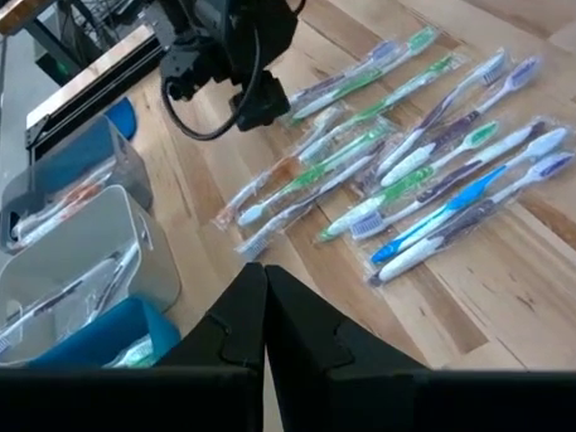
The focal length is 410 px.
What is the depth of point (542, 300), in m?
0.284
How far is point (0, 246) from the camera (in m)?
0.522
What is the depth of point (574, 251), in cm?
28.9
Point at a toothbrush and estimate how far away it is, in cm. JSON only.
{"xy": [555, 161], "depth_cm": 31.5}
